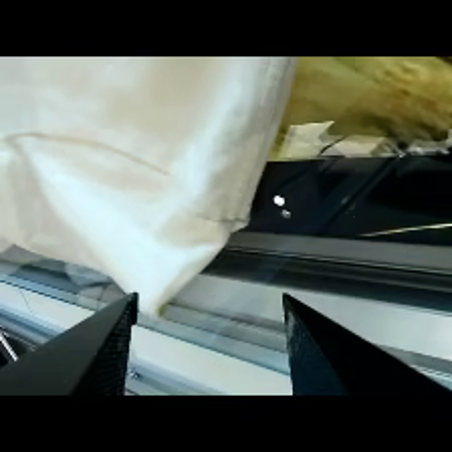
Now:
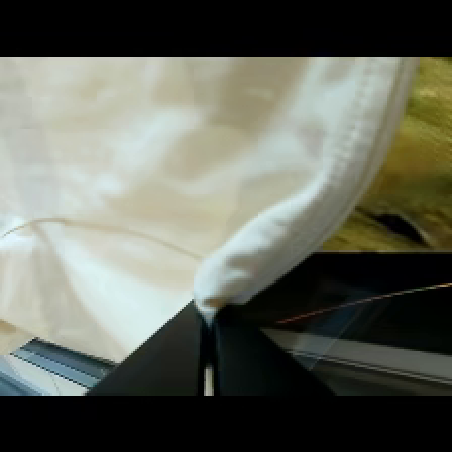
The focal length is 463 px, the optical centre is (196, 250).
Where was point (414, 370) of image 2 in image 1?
[307, 250]
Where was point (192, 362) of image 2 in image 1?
on the gripper
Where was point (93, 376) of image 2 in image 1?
[59, 289]
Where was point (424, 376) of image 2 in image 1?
[313, 254]
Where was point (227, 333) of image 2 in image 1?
on the gripper
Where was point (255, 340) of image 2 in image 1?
on the gripper
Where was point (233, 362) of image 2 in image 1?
on the gripper
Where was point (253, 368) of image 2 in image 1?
on the gripper
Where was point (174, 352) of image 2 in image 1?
on the gripper
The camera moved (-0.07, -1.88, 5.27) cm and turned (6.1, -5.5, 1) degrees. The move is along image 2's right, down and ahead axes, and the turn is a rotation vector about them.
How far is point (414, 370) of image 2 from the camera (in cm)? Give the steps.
In image 1: (307, 250)
Lens distortion: small
With the camera's turn undone = (307, 250) rotated by (-6.1, 5.5, -1) degrees = (356, 298)
Parallax in y = 298 − 370 = -72 px
Pixels from centre = 298 − 250 = 48 px
Depth = (focal length × move down − pixels from centre × move ahead) / parallax = (463 × (-1.88) − 48 × 5.27) / (-72) = (-870.44 − 252.96) / (-72) = -1123.4 / (-72) = 15.6 cm
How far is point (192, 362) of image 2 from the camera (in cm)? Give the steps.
In image 1: it moves with the camera, so can't triangulate
Estimated depth ≈ 11.5 cm
